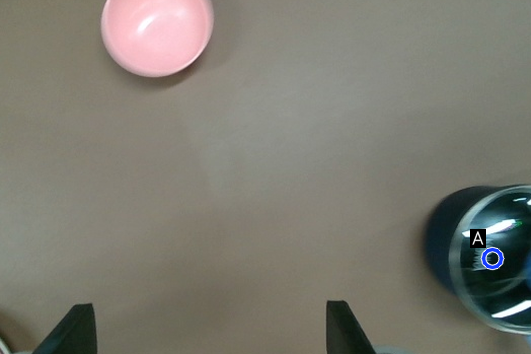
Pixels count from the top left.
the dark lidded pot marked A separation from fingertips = 40.8 centimeters
